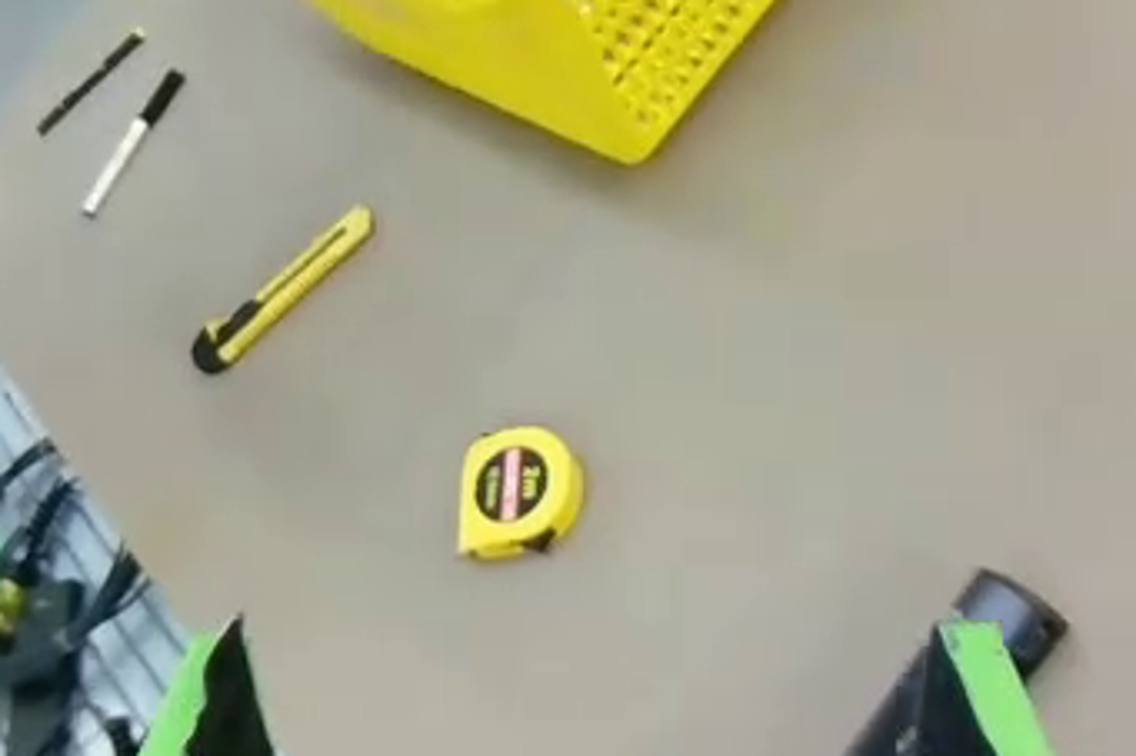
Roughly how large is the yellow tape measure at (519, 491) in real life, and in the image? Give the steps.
Real size ~ 6.2 cm
Edges: (519, 427), (519, 554)
Size in pixels = 554 - 427 = 127 px
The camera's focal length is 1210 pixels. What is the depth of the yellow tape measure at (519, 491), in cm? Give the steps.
Distance from the camera = focal length * real size / size in pixels = 1210 * 6.2 / 127 = 59.1 cm
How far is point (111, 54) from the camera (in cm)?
101.3
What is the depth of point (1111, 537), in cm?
44.7
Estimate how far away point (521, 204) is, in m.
0.686
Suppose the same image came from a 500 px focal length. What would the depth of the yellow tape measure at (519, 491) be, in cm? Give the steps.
Distance from the camera = focal length * real size / size in pixels = 500 * 6.2 / 127 = 24.4 cm
